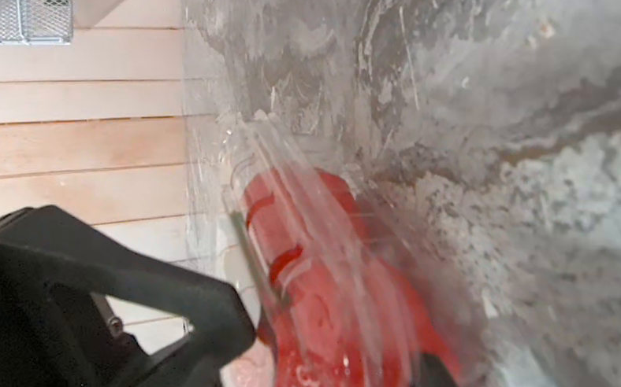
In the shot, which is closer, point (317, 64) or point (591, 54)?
point (591, 54)

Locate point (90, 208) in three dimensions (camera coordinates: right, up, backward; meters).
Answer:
(-0.306, -0.013, -0.758)

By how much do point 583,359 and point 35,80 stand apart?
0.75 metres

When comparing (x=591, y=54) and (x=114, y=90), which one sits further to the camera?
(x=114, y=90)

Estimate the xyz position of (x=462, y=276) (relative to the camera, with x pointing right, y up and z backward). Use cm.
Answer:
(3.4, -1.6, -12.4)

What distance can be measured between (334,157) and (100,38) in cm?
61.9

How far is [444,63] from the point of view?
11.9 cm

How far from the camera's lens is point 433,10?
120 millimetres

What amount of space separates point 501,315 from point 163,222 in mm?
725

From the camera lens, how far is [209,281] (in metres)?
0.13

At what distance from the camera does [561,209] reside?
0.09 m

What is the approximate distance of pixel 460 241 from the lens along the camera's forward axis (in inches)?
4.82

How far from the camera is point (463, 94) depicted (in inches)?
4.45

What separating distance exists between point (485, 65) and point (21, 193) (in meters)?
0.75

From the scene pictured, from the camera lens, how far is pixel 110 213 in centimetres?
76.8

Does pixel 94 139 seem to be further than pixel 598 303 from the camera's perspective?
Yes

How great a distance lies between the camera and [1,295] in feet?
0.52
